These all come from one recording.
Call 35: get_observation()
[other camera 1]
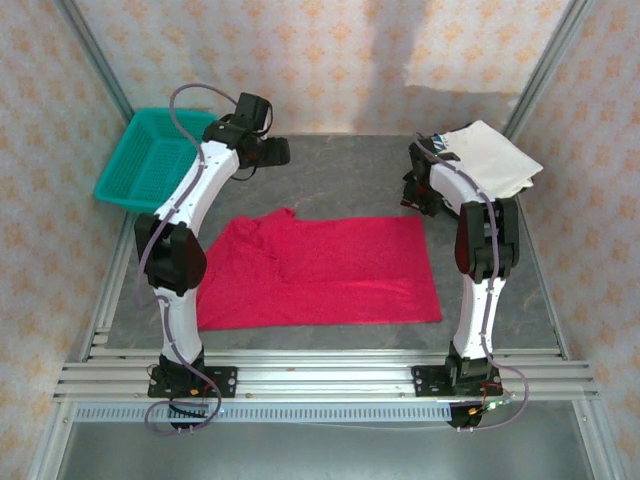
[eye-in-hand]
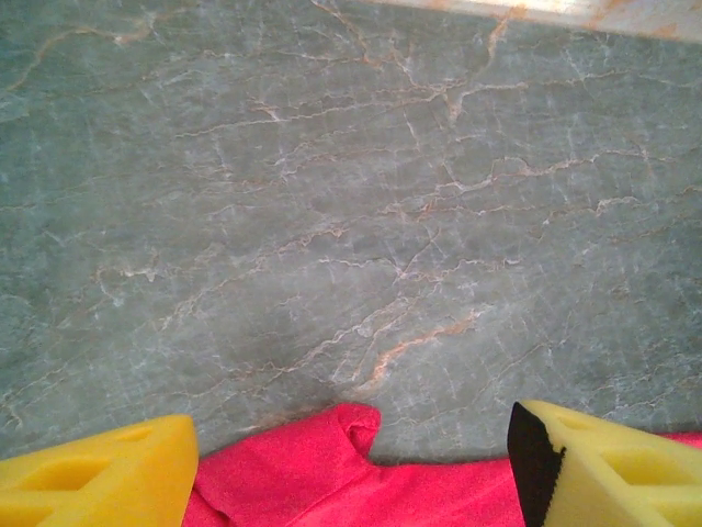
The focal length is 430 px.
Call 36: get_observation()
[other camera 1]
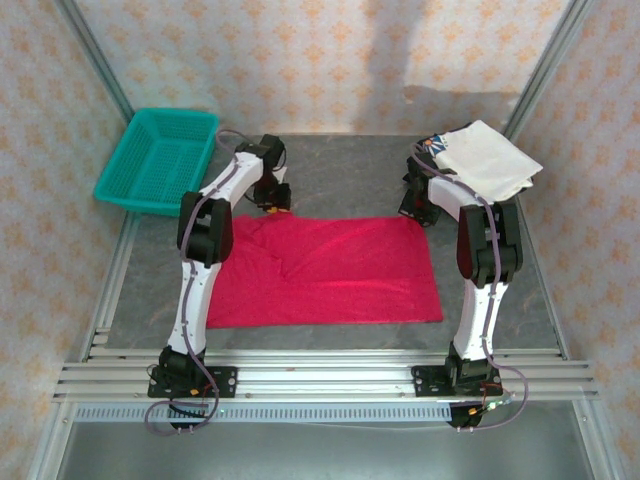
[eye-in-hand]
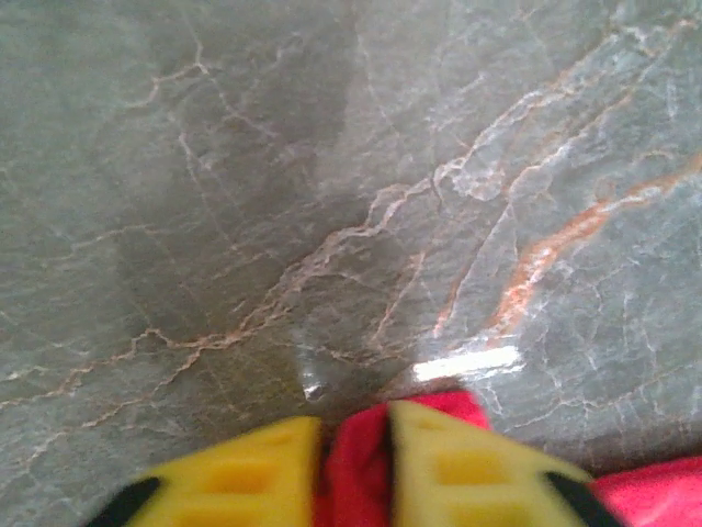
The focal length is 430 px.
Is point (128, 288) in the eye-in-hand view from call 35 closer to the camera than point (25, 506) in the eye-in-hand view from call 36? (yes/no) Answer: No
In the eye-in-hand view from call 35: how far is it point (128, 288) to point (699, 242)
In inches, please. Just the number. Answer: 17.1
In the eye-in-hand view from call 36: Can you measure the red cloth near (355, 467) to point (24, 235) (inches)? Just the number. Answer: 2.8
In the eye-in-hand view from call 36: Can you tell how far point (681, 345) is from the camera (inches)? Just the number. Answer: 4.2
